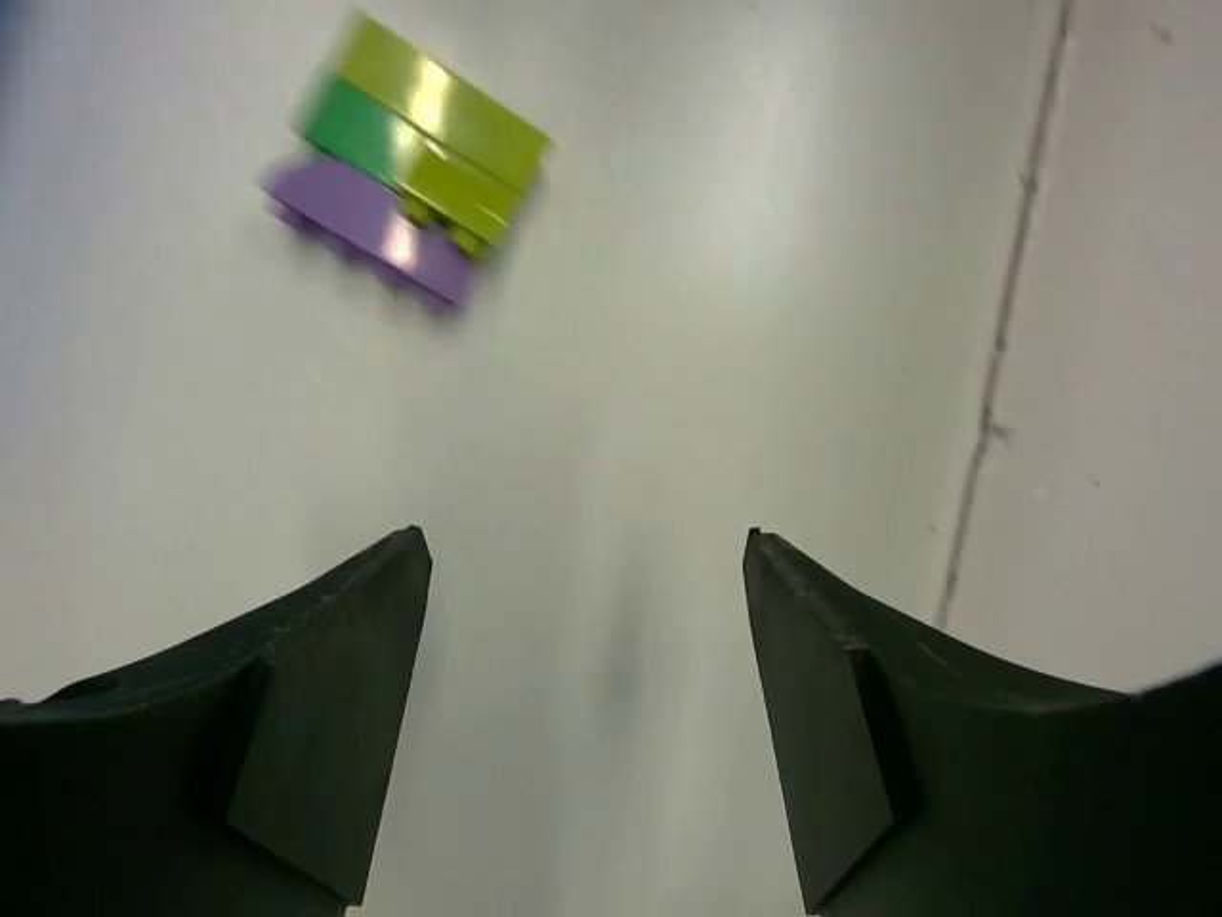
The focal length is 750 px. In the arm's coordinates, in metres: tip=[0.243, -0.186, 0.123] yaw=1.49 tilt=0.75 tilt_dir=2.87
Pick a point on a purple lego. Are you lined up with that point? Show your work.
Purple lego: at (329, 199)
Where the gripper would land if lowered vertically: (540, 465)
Error right in the picture: about -0.061 m
Error up in the picture: about 0.084 m
Picture right, in the arm's axes = (cos(yaw), sin(yaw)) = (cos(1.49), sin(1.49)) = (0.081, 0.997)
Picture up, in the arm's axes = (-sin(yaw), cos(yaw)) = (-0.997, 0.081)
Move = error right * picture right + error up * picture up = -0.061 * (0.081, 0.997) + 0.084 * (-0.997, 0.081) = (-0.089, -0.054) m
Target = tip + move = (0.243, -0.186) + (-0.089, -0.054) = (0.154, -0.240) m
Length of the move = sqrt((-0.089)^2 + (-0.054)^2) = 0.104 m
Lined up (within 0.02 m)? 0.104 >= 0.02, so no
